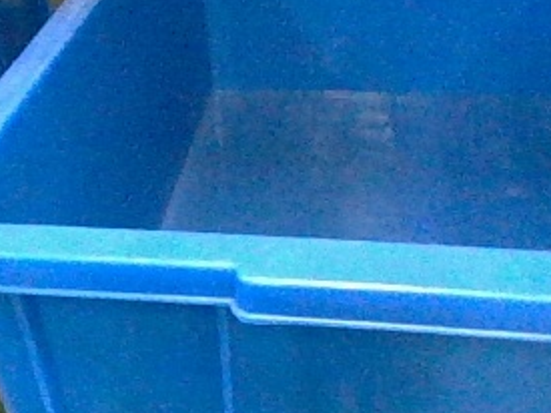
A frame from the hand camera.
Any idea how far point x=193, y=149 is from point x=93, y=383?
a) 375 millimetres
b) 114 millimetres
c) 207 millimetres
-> a
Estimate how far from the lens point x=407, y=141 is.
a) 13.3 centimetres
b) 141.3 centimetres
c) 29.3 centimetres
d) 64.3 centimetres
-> d
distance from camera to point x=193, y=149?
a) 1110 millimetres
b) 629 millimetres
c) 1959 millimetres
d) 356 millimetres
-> b
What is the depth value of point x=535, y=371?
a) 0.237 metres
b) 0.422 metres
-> a
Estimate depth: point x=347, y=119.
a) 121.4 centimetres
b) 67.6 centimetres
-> b
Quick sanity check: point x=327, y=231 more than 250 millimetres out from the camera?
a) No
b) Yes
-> b
